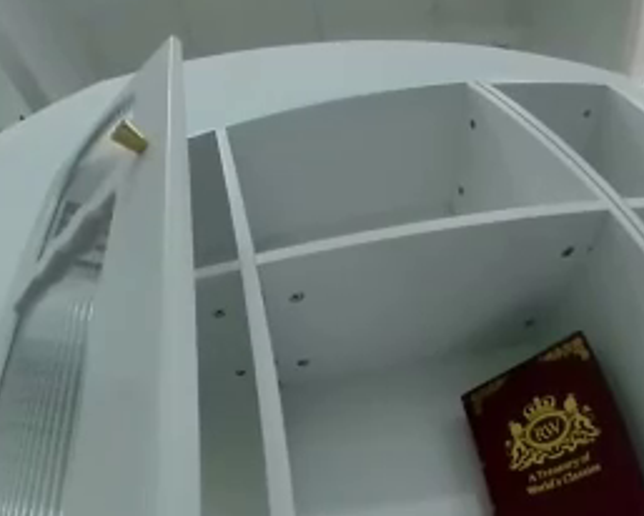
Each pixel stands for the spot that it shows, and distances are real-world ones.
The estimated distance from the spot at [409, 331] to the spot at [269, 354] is 25.9 centimeters.
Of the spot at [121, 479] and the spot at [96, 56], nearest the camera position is the spot at [121, 479].
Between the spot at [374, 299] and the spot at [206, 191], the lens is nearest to the spot at [374, 299].
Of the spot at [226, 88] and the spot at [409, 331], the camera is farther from the spot at [226, 88].
